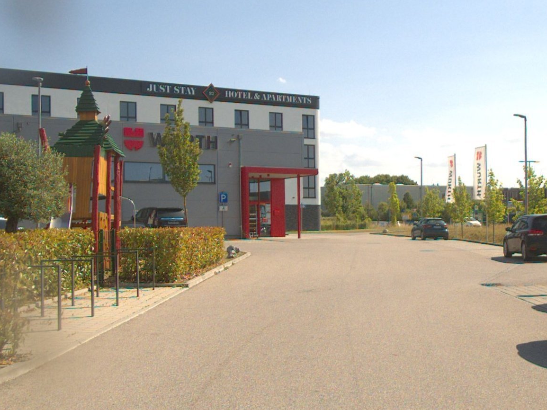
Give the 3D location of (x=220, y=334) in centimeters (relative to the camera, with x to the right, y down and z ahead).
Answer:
(-67, 155, 965)

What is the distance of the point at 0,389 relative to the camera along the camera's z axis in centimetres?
655

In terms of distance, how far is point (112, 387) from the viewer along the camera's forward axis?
6627mm

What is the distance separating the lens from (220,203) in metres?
47.8

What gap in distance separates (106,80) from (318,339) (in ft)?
228

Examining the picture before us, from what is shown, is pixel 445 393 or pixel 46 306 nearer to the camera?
pixel 445 393

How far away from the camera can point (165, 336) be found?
947cm

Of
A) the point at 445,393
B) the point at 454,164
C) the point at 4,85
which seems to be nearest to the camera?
the point at 445,393

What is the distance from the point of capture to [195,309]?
40.6ft

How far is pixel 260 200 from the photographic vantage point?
2121 inches

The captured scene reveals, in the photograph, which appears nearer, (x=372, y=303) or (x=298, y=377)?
(x=298, y=377)

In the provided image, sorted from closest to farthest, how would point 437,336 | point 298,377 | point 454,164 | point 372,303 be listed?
point 298,377
point 437,336
point 372,303
point 454,164

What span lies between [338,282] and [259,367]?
985 centimetres

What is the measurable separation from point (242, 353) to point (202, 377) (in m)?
1.21

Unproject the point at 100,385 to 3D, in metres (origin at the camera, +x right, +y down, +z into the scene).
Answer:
(-1.49, 1.48, 6.67)

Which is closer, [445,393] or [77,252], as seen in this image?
[445,393]

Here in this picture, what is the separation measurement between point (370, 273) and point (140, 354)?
1224 centimetres

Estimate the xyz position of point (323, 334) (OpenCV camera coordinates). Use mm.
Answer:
(633, 1556, 9626)

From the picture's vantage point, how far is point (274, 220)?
178 feet

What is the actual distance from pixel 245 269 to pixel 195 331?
11740 millimetres

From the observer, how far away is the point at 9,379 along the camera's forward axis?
22.2ft

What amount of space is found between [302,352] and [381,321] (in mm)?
2829

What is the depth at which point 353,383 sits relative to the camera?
6883mm
